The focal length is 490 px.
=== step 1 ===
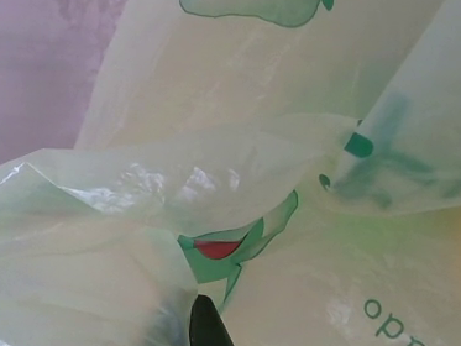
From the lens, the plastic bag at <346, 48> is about 21.4 cm away.
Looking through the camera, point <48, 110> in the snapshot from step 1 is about 47.0 cm away.
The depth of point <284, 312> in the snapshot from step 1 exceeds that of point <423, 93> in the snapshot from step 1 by 7.7 cm.
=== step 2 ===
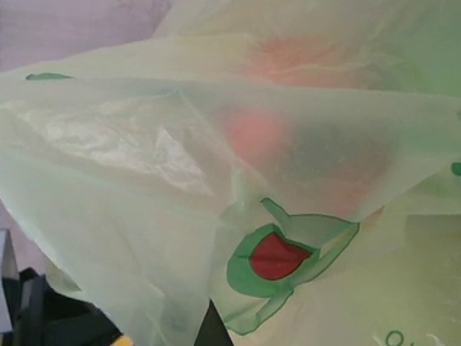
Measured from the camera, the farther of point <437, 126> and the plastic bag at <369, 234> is the plastic bag at <369, 234>.
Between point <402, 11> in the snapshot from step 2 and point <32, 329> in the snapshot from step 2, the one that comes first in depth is point <402, 11> in the snapshot from step 2.
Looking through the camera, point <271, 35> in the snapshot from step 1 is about 24.3 cm away.
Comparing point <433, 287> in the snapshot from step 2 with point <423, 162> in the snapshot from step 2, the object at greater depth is point <433, 287> in the snapshot from step 2.
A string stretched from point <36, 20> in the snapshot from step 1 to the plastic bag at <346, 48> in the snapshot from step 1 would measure 37.8 cm.
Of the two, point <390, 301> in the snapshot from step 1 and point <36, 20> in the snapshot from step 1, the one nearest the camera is point <390, 301> in the snapshot from step 1.
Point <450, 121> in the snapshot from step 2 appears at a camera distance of 17.5 cm.
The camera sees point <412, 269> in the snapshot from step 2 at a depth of 20.7 cm.
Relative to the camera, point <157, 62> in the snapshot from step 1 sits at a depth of 31.3 cm.
